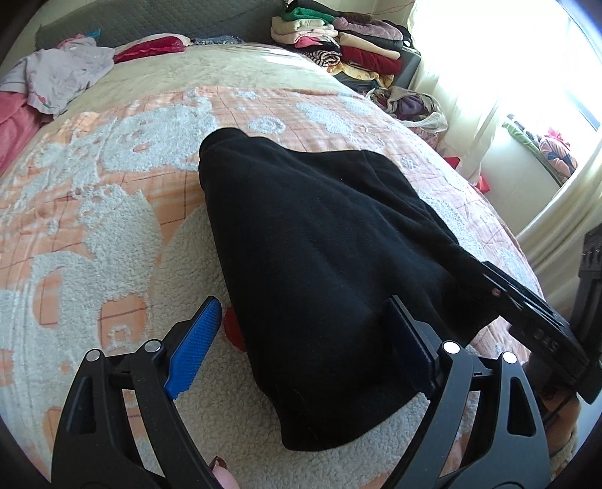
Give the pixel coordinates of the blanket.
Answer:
[93, 195]

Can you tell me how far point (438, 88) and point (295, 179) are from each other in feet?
5.923

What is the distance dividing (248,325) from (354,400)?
63 millimetres

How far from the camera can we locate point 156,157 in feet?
0.780

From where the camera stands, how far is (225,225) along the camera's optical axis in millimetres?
137

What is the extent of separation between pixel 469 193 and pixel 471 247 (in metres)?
0.183

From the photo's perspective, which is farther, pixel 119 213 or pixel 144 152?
pixel 144 152

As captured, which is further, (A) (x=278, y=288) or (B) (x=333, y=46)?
(B) (x=333, y=46)

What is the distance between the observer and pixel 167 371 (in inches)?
2.30

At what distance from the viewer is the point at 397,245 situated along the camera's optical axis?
148mm

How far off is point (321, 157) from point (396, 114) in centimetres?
132.4

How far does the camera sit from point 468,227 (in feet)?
0.947

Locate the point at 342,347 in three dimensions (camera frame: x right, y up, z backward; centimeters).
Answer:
(1.9, -4.8, -9.3)

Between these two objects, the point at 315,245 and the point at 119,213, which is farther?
the point at 119,213

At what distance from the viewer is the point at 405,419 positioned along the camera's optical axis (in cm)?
12.3

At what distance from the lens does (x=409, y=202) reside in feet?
0.628

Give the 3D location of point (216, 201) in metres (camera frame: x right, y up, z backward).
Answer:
(-0.057, 0.027, -0.150)

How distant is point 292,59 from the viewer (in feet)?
2.719
